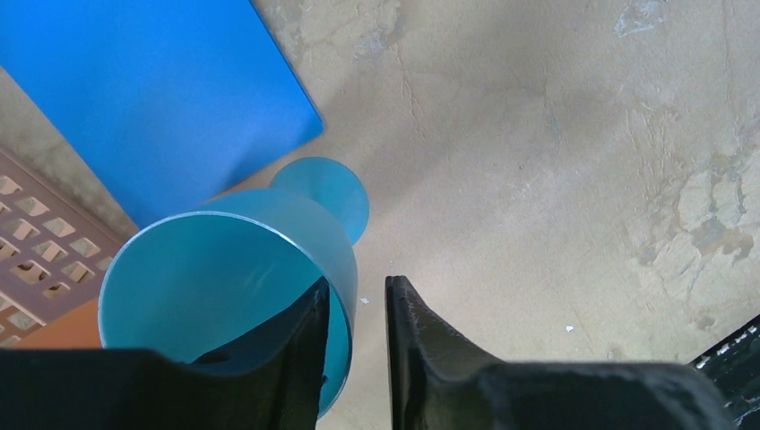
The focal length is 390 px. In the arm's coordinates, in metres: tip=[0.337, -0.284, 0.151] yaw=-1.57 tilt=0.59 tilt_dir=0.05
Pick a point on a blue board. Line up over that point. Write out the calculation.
Blue board: at (159, 81)
Where the gripper would land: (379, 208)
Gap right in the picture ~ -0.143 m
Gap up in the picture ~ 0.086 m
Picture right, in the arm's axes = (cos(yaw), sin(yaw)) = (cos(-1.57), sin(-1.57)) = (0.001, -1.000)
Picture up, in the arm's axes = (-sin(yaw), cos(yaw)) = (1.000, 0.001)
Move = gap right * picture right + gap up * picture up = -0.143 * (0.001, -1.000) + 0.086 * (1.000, 0.001) = (0.086, 0.143) m
Target = tip + move = (0.337, -0.284) + (0.086, 0.143) = (0.423, -0.141) m
Length of the move = sqrt(0.086**2 + 0.143**2) = 0.167 m
Already lined up (within 0.02 m)? 0.167 >= 0.02, so no
